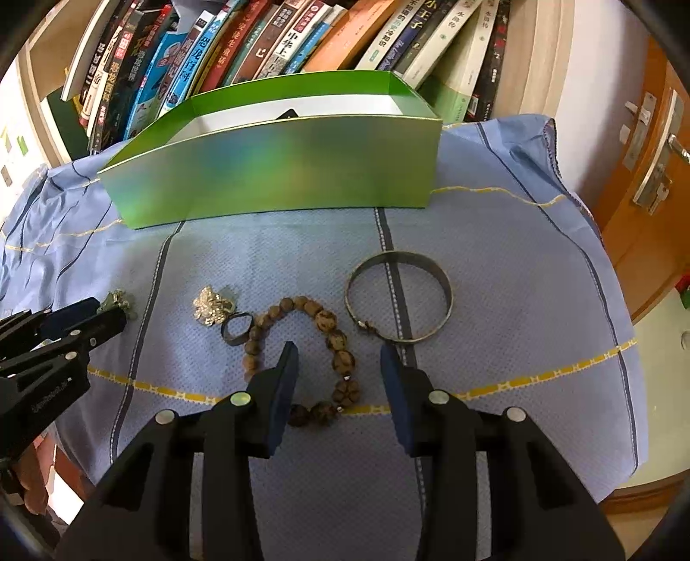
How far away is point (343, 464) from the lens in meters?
0.098

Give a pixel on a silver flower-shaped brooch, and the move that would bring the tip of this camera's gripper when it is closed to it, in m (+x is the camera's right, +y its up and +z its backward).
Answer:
(211, 309), offset (-0.074, 0.021, -0.009)

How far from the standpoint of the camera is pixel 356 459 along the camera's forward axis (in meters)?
0.099

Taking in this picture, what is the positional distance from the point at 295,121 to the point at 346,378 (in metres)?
0.146

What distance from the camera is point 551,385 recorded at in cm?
10.4

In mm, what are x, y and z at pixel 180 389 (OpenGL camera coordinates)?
(-90, -60, -120)

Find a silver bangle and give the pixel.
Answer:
(399, 296)

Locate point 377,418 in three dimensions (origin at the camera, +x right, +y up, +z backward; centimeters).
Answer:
(1.7, -6.3, -11.1)

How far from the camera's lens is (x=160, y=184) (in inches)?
6.42

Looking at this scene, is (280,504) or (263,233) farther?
(263,233)

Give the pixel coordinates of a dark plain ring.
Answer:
(236, 328)

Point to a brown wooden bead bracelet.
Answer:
(319, 341)

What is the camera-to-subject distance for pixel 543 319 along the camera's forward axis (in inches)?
5.09

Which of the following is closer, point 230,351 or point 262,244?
point 230,351

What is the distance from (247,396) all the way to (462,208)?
19.8 cm

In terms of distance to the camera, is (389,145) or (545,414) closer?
(545,414)

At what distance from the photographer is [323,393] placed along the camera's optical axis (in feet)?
0.392

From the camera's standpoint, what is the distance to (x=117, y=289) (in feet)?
0.523

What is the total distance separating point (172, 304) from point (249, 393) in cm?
11.3

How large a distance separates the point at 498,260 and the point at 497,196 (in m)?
0.084

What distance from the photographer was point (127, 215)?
18.4 centimetres
